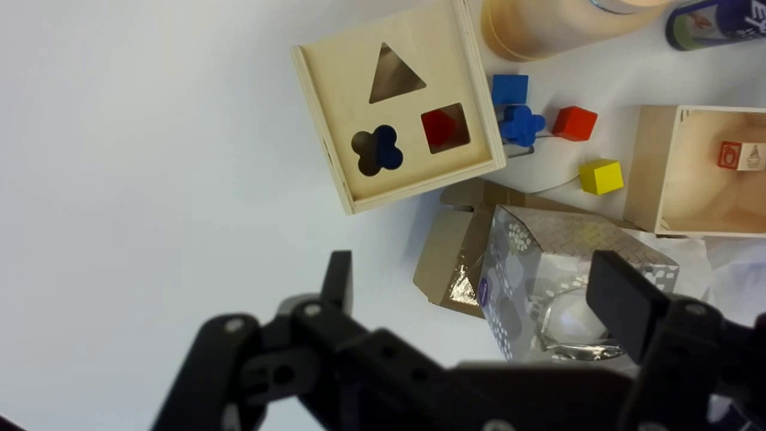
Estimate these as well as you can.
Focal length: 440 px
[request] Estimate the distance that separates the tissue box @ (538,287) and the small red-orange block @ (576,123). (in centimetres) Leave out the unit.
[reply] 22.1
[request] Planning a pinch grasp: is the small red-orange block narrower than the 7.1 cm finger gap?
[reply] yes
